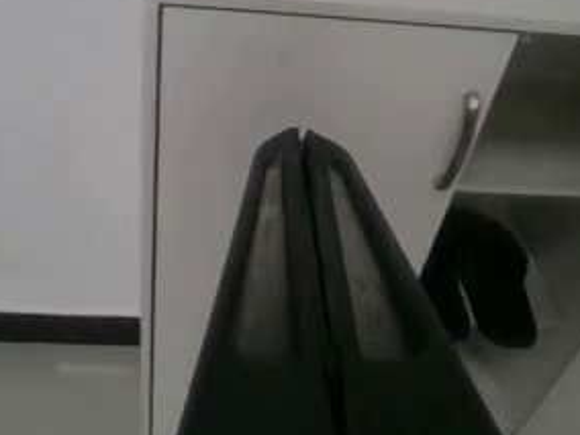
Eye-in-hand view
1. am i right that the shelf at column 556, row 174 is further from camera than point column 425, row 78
Yes.
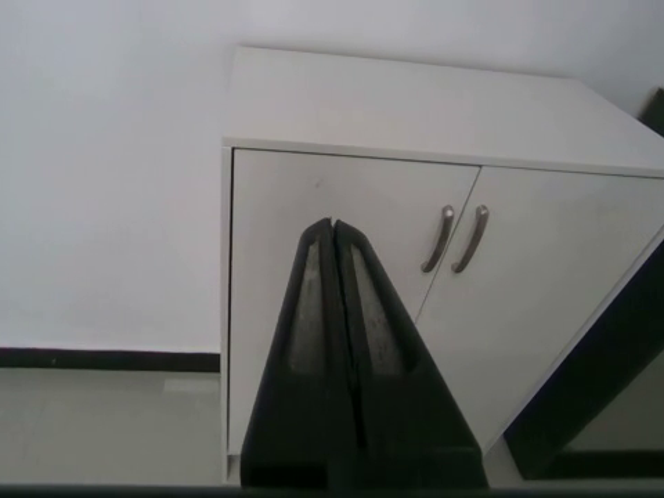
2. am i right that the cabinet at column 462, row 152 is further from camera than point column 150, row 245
No.
